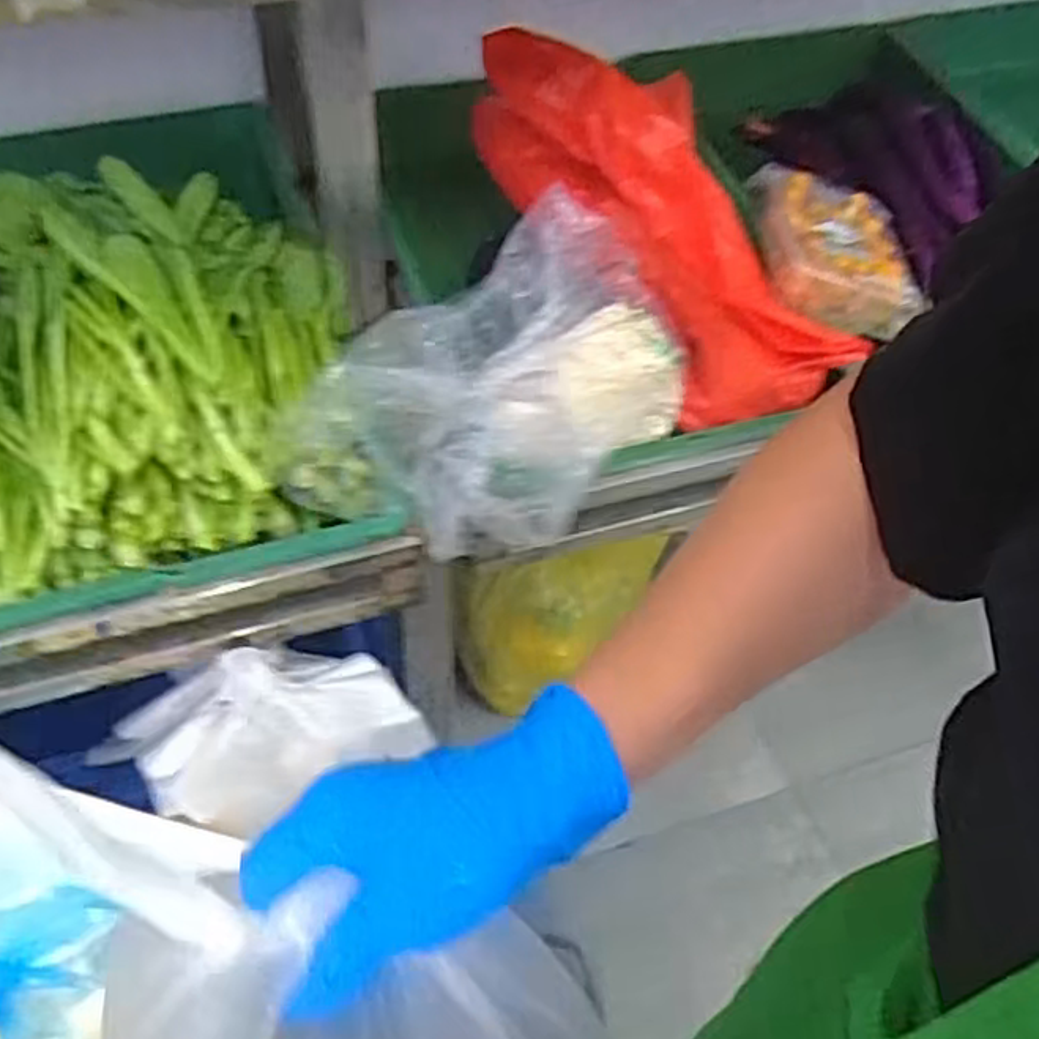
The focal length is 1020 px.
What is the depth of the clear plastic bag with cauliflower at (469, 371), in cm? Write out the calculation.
Edge pixels: (292, 499), (625, 250)
Real span: about 30.6 cm
Apparent span = sqrt((625 - 292)^2 + (499 - 250)^2) = 416 px
Depth = focal length * real span / apparent span = 1020 * 30.6 / 416 = 75.0 cm
